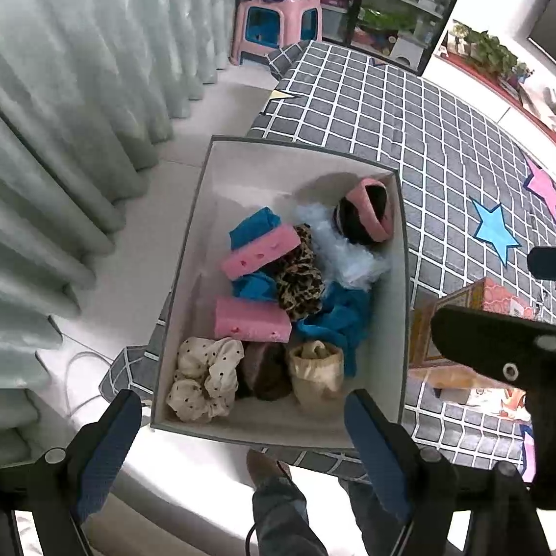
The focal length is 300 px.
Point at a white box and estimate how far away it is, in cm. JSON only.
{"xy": [245, 175], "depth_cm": 33.0}
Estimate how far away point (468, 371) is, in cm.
20.7
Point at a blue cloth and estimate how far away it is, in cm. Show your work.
Location: (264, 219)
Endpoints: (230, 240), (275, 214)
Apparent span = sqrt((275 - 230)^2 + (240 - 214)^2) = 52 px
Actual span: about 5.1 cm
Distance from the camera = focal length * actual span / apparent span = 300 * 5.1 / 52 = 29.4 cm
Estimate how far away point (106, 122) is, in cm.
63.1
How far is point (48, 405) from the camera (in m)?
0.829
